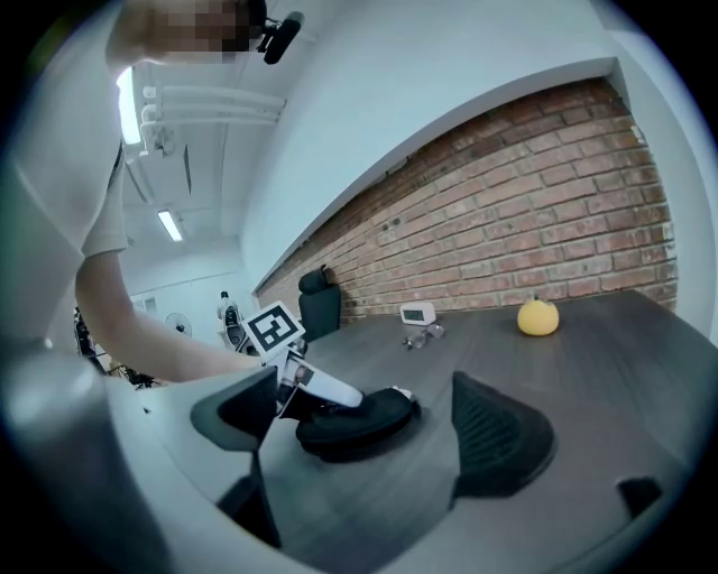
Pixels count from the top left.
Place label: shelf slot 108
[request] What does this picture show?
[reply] A fisheye view over a dark table with a black pouch-like item, a pair of glasses, a small white device with a screen and a round yellow object, with a person at the left and a brick wall behind.
[request] From where this photo was taken, how far away is the point at x=410, y=428, in centimetres?
[reply] about 19.8 centimetres
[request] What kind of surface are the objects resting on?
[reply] A dark wood-grain tabletop
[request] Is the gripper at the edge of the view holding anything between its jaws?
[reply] No, the dark jaws in the foreground are open and do not appear to be gripping anything.
[request] What's the camera-distance offset of the point at x=381, y=212 beyond the point at x=362, y=404, in centimetres?
[reply] about 58.6 centimetres
[request] What's the depth to the spot seen at x=359, y=420, in centimetres?
[reply] about 18.0 centimetres
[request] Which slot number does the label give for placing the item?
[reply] Slot 108
